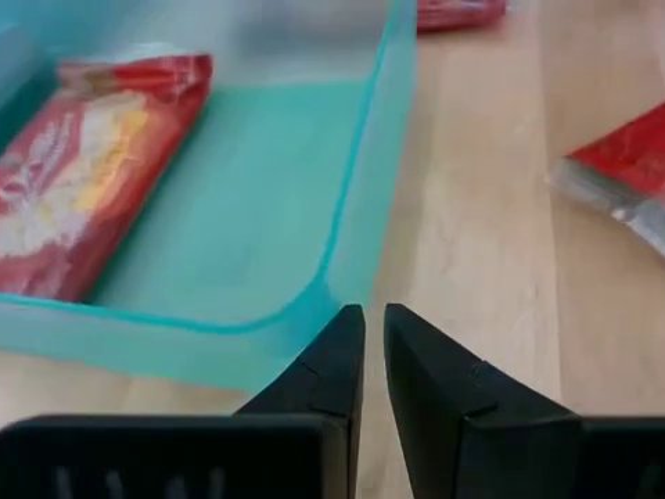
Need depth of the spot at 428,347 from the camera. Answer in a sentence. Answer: From the viewpoint of this photo, the spot at 428,347 is 8.0 centimetres away.
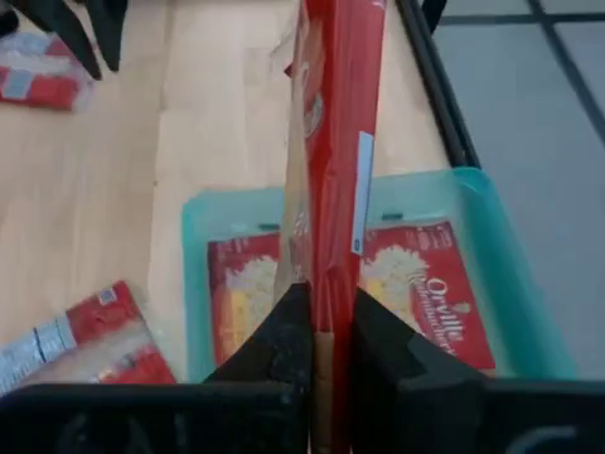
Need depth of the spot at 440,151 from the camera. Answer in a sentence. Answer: From the viewpoint of this photo, the spot at 440,151 is 43.2 centimetres away.
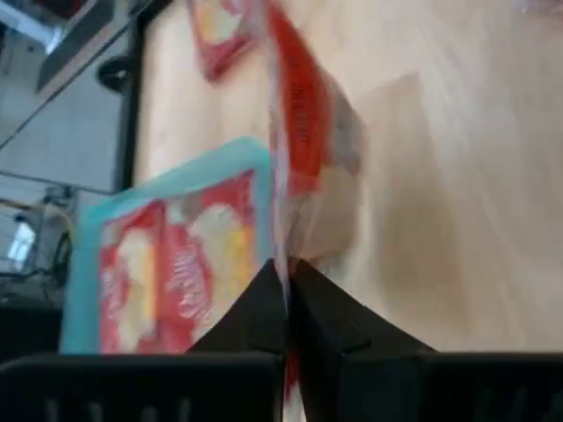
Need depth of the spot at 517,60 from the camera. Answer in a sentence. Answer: From the viewpoint of this photo, the spot at 517,60 is 23.2 centimetres away.
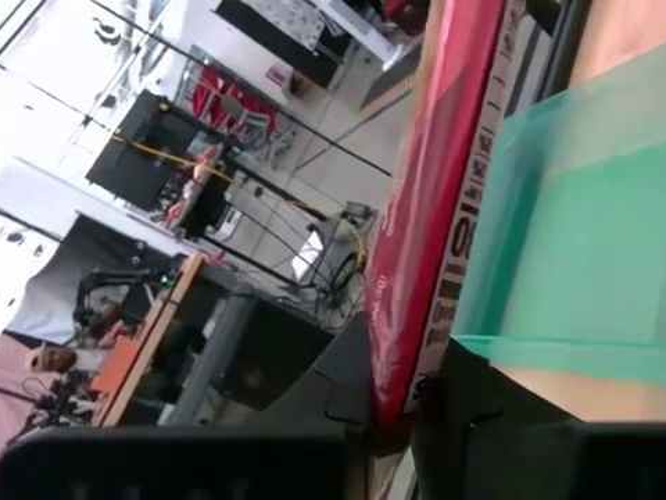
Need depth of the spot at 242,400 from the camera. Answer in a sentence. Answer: From the viewpoint of this photo, the spot at 242,400 is 226.2 centimetres away.
